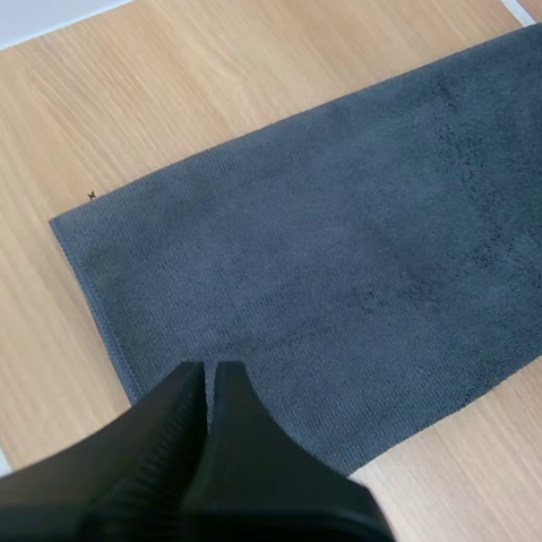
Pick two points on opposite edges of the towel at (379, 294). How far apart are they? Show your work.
Physical size ≈ 19.6 cm
Endpoints: (299, 114), (436, 420)
Apparent size = √((436 − 299)² + (420 − 114)²) = 335 px
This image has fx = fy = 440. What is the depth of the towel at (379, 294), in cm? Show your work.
Depth = focal length × physical size ÷ apparent size = 440 × 19.6 ÷ 335 = 25.7 cm
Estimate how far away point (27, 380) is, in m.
0.221
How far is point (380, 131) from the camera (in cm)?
28.0
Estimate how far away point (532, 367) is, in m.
0.254
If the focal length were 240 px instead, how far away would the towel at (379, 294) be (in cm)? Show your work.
Depth = focal length × physical size ÷ apparent size = 240 × 19.6 ÷ 335 = 14.0 cm
